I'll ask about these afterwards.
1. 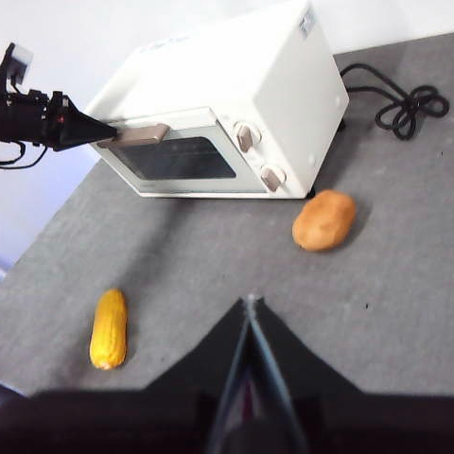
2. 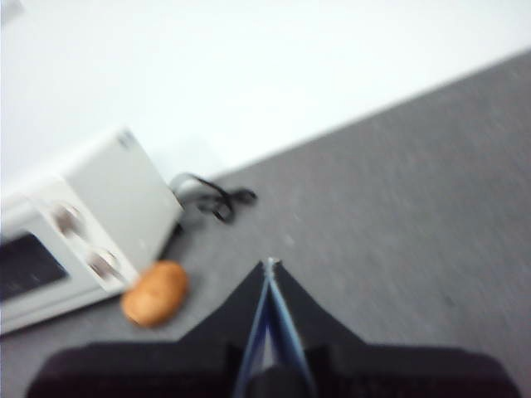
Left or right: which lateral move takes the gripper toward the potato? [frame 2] left
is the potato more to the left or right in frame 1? right
